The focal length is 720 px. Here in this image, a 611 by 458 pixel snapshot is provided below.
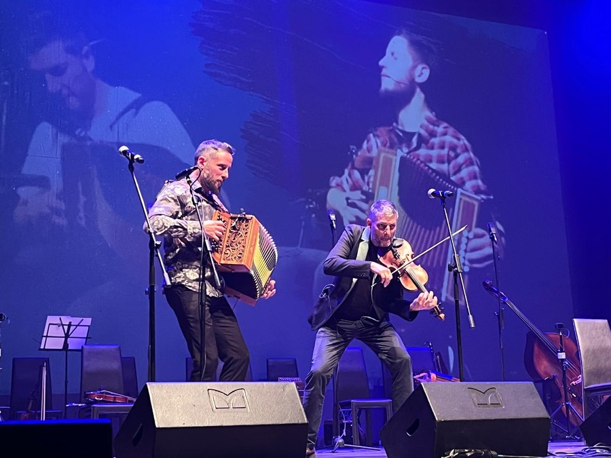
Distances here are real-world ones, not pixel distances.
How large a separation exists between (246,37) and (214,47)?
14.6 inches

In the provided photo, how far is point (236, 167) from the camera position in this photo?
7.73 meters

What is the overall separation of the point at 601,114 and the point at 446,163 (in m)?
1.98

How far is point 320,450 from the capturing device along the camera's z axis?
6441 millimetres

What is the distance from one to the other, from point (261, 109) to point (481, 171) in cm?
278

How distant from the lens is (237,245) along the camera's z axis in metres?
4.16

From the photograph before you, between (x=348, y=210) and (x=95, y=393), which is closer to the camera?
(x=95, y=393)

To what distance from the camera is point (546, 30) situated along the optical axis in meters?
9.23

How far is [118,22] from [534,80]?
16.8 ft

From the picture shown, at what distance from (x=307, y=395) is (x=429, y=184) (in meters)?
4.22

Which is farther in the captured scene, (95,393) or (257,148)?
(257,148)

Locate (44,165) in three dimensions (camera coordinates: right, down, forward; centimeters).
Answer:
(-258, -62, 708)

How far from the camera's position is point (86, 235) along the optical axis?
716 cm

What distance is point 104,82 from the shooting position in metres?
7.37

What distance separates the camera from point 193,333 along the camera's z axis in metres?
4.07

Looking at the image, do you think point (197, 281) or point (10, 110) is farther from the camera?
point (10, 110)

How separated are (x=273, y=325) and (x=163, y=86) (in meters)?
2.81

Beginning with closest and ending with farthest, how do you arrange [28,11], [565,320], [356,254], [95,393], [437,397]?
1. [437,397]
2. [356,254]
3. [95,393]
4. [28,11]
5. [565,320]

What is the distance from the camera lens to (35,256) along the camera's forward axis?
6.95 meters

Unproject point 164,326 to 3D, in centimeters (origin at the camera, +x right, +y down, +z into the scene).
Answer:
(-143, 99, 728)

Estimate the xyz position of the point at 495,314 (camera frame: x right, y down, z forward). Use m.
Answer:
(2.21, 1.00, 8.34)

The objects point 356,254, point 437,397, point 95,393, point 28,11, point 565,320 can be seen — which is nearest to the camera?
point 437,397

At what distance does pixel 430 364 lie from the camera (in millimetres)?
7594
